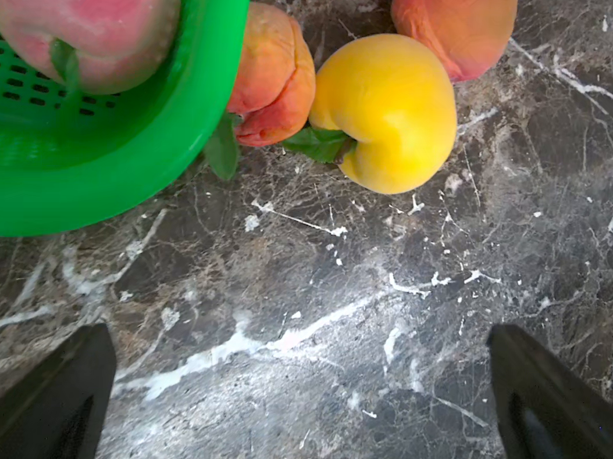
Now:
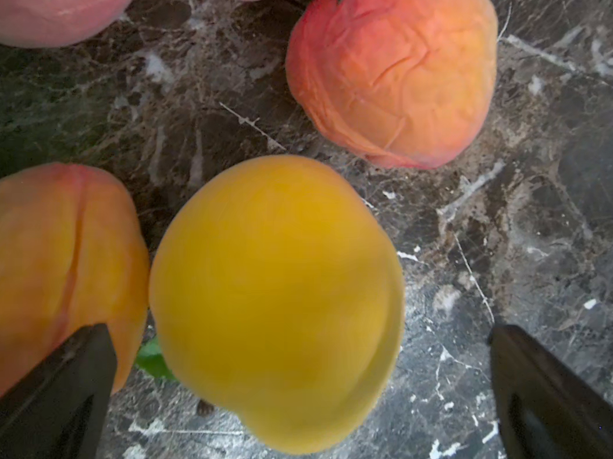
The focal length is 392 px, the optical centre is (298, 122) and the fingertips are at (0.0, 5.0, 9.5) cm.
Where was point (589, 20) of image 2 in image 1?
[553, 42]
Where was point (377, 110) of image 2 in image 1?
[458, 21]
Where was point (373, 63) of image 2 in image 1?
out of view
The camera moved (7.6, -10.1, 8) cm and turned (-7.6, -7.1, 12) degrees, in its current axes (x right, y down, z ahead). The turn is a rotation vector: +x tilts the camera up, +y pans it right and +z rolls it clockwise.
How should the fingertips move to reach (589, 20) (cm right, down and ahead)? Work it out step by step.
Match in image 1: (553, 42)
Lens distortion: small
With the camera's turn undone = (553, 42) rotated by (7.6, 7.1, -12) degrees = (611, -90)
Parallax in y = -90 − 20 = -110 px
Pixels from centre = -90 − 122 = -212 px
Depth = (focal length × move down − pixels from centre × move ahead) / parallax = (392 × (-10.1) − (-212) × 8) / (-110) = (-3959.2 − (-1696)) / (-110) = -2263.2 / (-110) = 20.6 cm
Right of the camera ≈ 15.4 cm
Down from the camera ≈ -5.0 cm
From the fingertips = (right, down, depth) − fingertips = (15.4, -5.0, 20.6) − (0.0, 5.0, 9.5) = (15.4, -10.0, 11.1) cm
Between the fingers? no
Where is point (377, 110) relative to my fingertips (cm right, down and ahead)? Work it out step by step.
Match in image 1: (458, 21)
Lens distortion: small
With the camera's turn undone = (458, 21) rotated by (7.6, 7.1, -12) degrees = (494, -85)
Parallax in y = -85 − 110 = -195 px
Pixels from centre = -85 − 122 = -207 px
Depth = (focal length × move down − pixels from centre × move ahead) / parallax = (392 × (-10.1) − (-207) × 8) / (-195) = (-3959.2 − (-1656)) / (-195) = -2303.2 / (-195) = 11.8 cm
Right of the camera = (x − centre x) × depth / focal length = (377 − 298) × 11.8 / 392 = 2.4 cm
Down from the camera = (y − centre y) × depth / focal length = (110 − 122) × 11.8 / 392 = -0.4 cm
From the fingertips = (right, down, depth) − fingertips = (2.4, -0.4, 11.8) − (0.0, 5.0, 9.5) = (2.4, -5.4, 2.3) cm
Between the fingers? no
